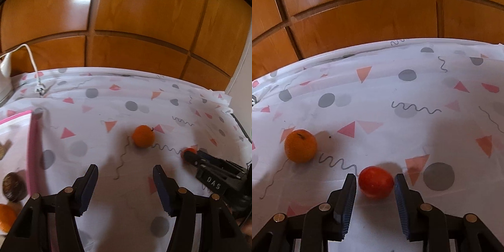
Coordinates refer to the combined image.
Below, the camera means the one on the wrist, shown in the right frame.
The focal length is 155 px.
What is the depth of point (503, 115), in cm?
15.9
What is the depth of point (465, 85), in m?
0.21
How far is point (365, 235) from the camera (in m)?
0.11
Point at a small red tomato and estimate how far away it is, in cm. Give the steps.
Position in the image: (376, 182)
Opposite edges: (367, 197), (382, 168)
Size in pixels = √((382 − 367)² + (197 − 168)²) = 33 px
Real size ≈ 2.7 cm
Distance = focal length × real size / size in pixels = 155 × 2.7 / 33 = 12.7 cm
